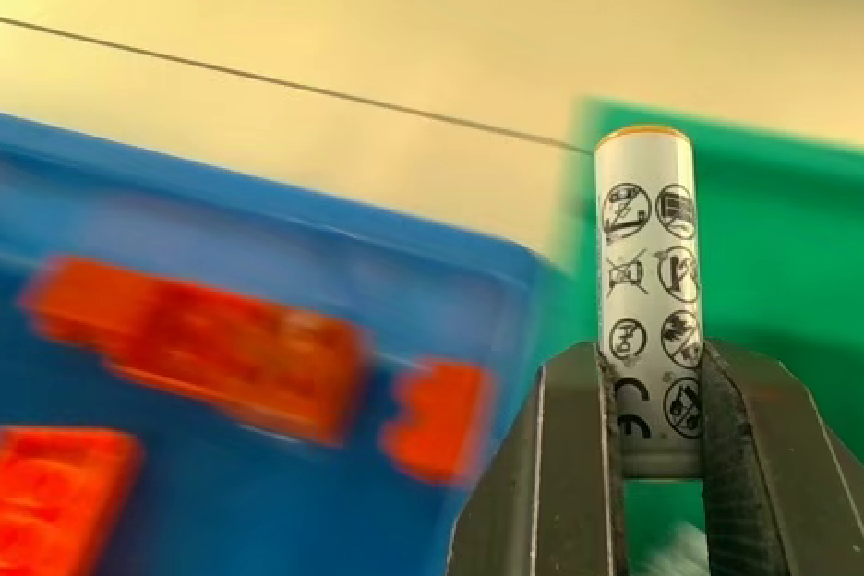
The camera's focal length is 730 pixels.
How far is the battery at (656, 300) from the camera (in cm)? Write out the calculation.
Physical size: about 1.3 cm
Opposite edges: (599, 302), (701, 300)
Size in the image = sqrt((701 - 599)^2 + (302 - 300)^2) = 102 px
Distance from the camera = focal length * physical size / size in the image = 730 * 1.3 / 102 = 9.3 cm
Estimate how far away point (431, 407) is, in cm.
18.9
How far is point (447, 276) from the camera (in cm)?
16.9
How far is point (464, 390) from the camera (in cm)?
19.0
